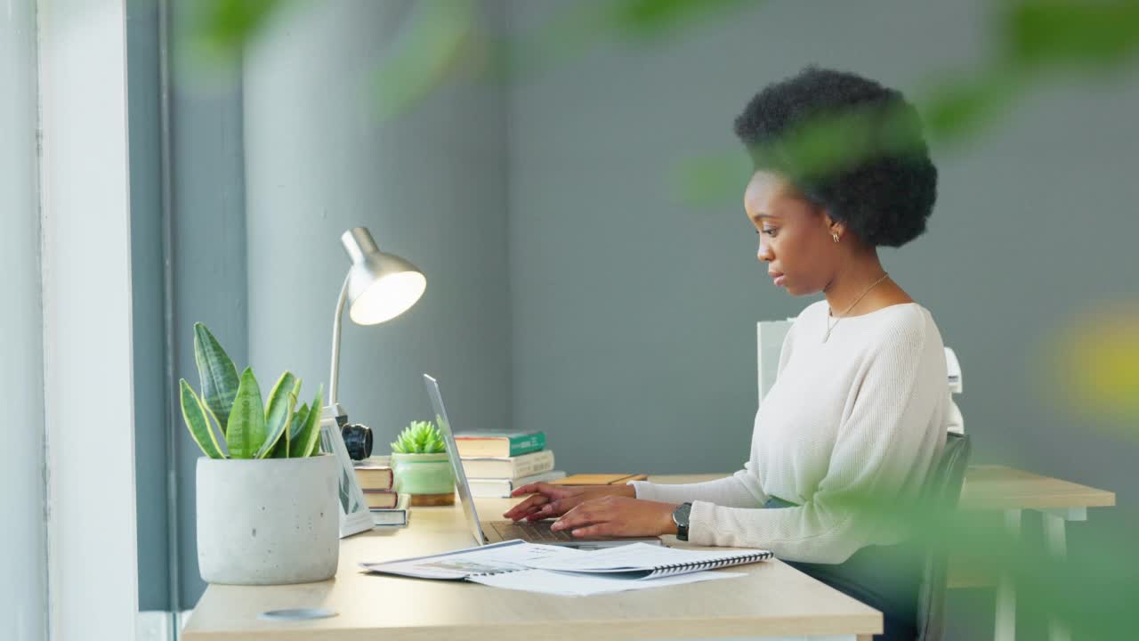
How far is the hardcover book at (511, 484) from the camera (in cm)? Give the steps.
Endpoints: (468, 484), (565, 476)
Real size ≈ 14.0 cm
Size in pixels = √((565 - 468)² + (484 - 476)²) = 97 px
Focal length ≈ 2560 px
Depth = focal length × real size / size in pixels = 2560 × 14.0 / 97 = 369.5 cm
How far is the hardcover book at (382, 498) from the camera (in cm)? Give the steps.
Endpoints: (363, 495), (399, 497)
Real size ≈ 4.6 cm
Size in pixels = √((399 - 363)² + (497 - 495)²) = 36 px
Depth = focal length × real size / size in pixels = 2560 × 4.6 / 36 = 327.1 cm
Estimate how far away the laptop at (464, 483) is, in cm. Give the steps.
Endpoints: (422, 375), (568, 544)
Real size ≈ 26.8 cm
Size in pixels = √((568 - 422)² + (544 - 375)²) = 223 px
Depth = focal length × real size / size in pixels = 2560 × 26.8 / 223 = 307.7 cm
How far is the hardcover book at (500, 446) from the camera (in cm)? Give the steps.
Endpoints: (456, 444), (547, 444)
Real size ≈ 13.2 cm
Size in pixels = 547 - 456 = 91 px
Depth = focal length × real size / size in pixels = 2560 × 13.2 / 91 = 371.3 cm
